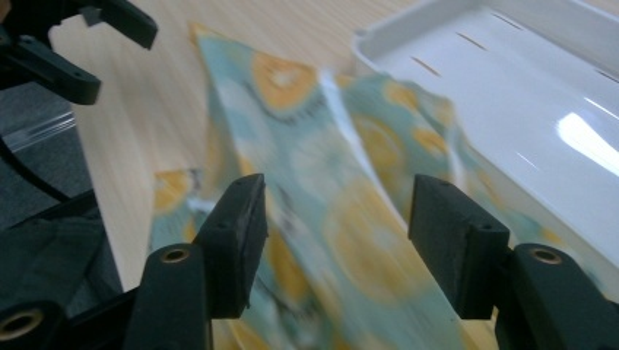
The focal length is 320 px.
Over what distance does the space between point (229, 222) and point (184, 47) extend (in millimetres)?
329

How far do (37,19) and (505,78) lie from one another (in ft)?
1.24

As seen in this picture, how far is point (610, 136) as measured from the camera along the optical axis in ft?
0.82

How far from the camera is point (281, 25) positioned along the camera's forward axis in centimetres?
35.4

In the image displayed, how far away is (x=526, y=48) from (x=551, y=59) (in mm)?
24

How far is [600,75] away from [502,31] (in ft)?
0.31

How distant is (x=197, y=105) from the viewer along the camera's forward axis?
11.65 inches

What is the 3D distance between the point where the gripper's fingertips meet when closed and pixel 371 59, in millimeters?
230

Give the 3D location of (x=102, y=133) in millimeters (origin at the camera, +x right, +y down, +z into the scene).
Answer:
(-187, -38, 285)

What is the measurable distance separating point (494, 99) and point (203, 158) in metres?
0.26

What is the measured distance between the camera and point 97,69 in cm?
33.1

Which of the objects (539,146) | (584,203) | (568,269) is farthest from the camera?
(539,146)

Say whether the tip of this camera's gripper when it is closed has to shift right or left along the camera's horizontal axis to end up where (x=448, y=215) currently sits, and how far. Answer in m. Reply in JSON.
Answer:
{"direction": "right", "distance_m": 0.027}

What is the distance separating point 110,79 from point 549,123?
412mm

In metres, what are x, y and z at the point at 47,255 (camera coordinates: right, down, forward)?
(-0.226, 0.070, 0.272)

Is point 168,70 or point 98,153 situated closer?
point 98,153

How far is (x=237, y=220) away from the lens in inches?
2.94

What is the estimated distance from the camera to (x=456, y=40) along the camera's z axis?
1.053 ft

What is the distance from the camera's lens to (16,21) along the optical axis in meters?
0.22

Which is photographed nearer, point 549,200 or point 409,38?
point 549,200

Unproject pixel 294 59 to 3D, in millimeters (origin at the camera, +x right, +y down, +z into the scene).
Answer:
(-15, -118, 322)

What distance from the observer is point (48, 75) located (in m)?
0.19

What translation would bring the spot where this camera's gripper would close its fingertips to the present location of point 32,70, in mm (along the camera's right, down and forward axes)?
(-173, -68, 75)

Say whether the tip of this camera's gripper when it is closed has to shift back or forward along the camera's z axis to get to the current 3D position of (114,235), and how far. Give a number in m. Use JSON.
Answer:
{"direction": "forward", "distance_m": 0.120}

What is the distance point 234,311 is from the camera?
0.07m

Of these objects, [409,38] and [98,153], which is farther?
[409,38]

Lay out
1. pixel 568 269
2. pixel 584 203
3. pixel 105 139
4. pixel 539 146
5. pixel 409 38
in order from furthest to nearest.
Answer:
pixel 409 38 → pixel 105 139 → pixel 539 146 → pixel 584 203 → pixel 568 269
